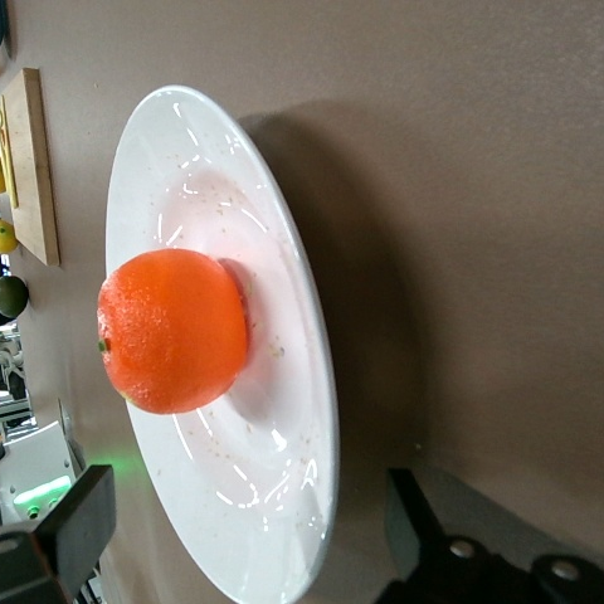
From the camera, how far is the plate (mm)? 240 mm.
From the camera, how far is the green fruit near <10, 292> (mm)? 976 mm.
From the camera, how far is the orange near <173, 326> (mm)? 193 mm.
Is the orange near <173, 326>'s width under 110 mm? Yep.
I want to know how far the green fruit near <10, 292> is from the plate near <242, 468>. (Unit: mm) 915 mm.
